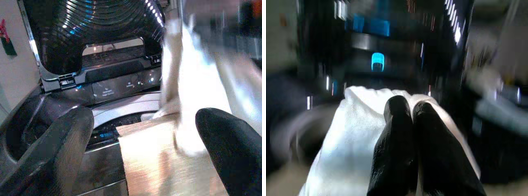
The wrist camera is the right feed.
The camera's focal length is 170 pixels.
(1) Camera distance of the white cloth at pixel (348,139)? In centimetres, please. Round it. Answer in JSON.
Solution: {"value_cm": 10}
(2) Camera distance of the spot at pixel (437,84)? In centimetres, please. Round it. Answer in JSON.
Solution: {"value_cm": 45}
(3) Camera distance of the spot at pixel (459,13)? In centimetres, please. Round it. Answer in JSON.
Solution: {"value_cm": 38}
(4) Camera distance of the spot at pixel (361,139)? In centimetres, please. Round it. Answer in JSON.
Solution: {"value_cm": 10}
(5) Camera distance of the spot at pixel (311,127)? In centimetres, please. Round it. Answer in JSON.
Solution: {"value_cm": 46}
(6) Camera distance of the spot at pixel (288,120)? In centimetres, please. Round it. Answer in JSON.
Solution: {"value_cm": 41}
